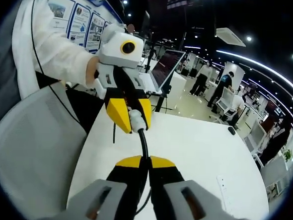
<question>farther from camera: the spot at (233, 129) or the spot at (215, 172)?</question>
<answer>The spot at (233, 129)</answer>
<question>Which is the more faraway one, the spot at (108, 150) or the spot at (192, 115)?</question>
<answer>The spot at (192, 115)</answer>
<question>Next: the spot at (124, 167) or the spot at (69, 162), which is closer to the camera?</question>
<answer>The spot at (124, 167)</answer>
